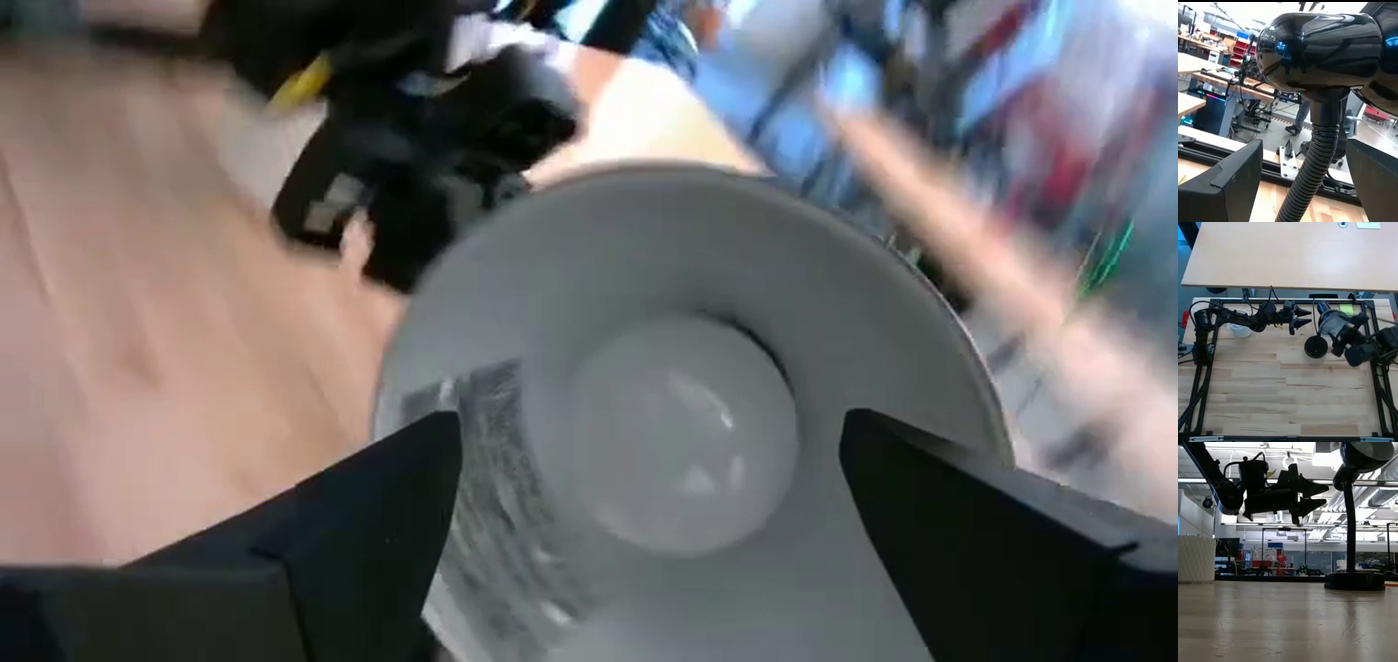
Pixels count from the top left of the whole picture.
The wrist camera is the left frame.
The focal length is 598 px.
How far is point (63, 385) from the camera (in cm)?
36.6
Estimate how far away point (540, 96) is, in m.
0.268
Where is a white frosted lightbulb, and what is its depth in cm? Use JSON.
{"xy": [681, 435], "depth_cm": 17.8}
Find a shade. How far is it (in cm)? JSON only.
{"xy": [534, 314], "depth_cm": 16.0}
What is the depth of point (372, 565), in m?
0.075
